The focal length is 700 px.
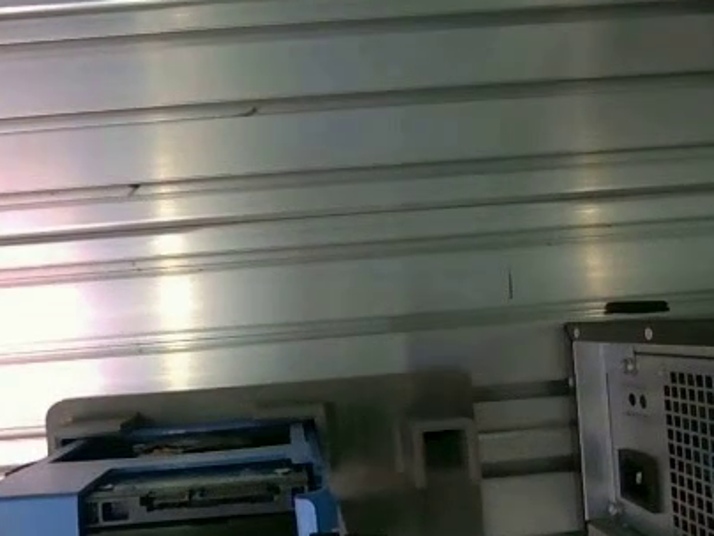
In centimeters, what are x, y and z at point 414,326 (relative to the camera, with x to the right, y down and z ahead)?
(3.0, 3.1, 37.2)

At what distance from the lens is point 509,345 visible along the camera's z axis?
0.376 metres

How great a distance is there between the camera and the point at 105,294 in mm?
357

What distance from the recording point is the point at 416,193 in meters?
0.378

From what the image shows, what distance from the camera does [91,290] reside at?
14.04 inches

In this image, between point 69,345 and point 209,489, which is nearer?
point 209,489

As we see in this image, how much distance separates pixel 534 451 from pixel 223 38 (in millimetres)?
274

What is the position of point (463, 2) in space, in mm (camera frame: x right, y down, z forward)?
(57, -143, 389)

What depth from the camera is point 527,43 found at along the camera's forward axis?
39.0cm

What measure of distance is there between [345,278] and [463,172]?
85mm

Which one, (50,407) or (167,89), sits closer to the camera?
(50,407)

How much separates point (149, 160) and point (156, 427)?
139 millimetres

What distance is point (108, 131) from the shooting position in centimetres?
36.5

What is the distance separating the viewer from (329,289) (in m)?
0.369

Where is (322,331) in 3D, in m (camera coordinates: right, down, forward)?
(-0.018, 0.033, 0.367)

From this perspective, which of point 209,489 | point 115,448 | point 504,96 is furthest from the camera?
point 504,96

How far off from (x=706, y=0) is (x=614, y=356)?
0.205 meters

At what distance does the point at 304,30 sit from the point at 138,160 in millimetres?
112

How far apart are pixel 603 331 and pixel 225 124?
8.46 inches

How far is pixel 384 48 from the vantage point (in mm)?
382

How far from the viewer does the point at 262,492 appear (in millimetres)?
207

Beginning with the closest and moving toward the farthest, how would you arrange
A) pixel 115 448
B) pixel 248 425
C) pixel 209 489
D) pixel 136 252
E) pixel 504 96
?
1. pixel 209 489
2. pixel 115 448
3. pixel 248 425
4. pixel 136 252
5. pixel 504 96

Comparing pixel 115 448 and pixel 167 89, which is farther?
pixel 167 89
